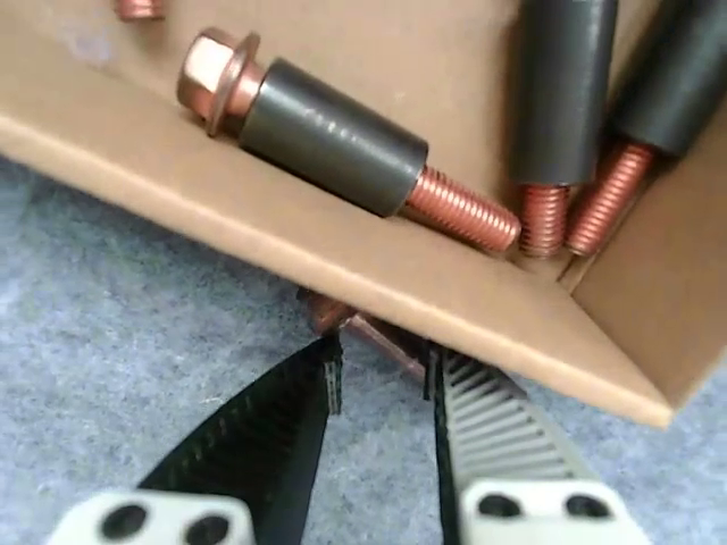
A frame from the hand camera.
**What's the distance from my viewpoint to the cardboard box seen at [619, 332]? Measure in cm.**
Approx. 10 centimetres.

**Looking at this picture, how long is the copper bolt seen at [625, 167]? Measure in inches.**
Approx. 1 inch.

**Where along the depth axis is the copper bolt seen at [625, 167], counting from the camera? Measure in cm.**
Approx. 10 centimetres.

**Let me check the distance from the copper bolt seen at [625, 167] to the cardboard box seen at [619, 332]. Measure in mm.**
Approx. 32 millimetres.

